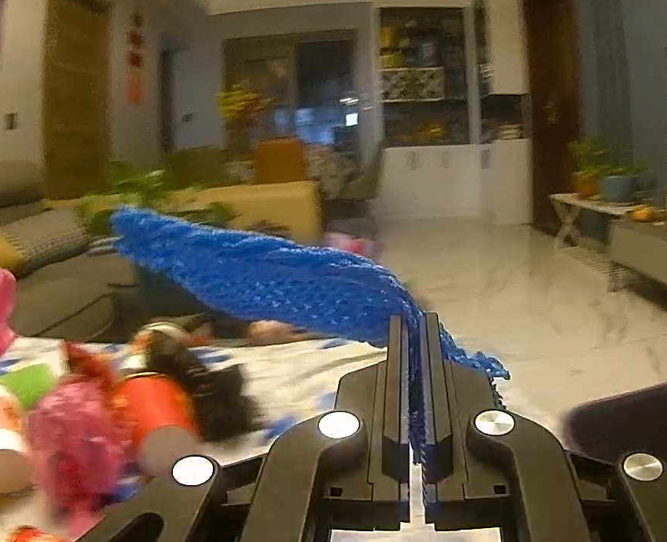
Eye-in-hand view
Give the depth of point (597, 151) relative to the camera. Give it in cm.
264.7 cm from the camera.
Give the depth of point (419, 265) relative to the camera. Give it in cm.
325.2 cm from the camera.
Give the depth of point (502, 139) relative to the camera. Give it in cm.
443.0 cm from the camera.
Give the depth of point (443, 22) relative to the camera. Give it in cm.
467.2 cm from the camera.
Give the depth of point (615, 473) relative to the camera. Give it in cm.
6.3 cm from the camera.
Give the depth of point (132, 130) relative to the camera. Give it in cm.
386.2 cm from the camera.
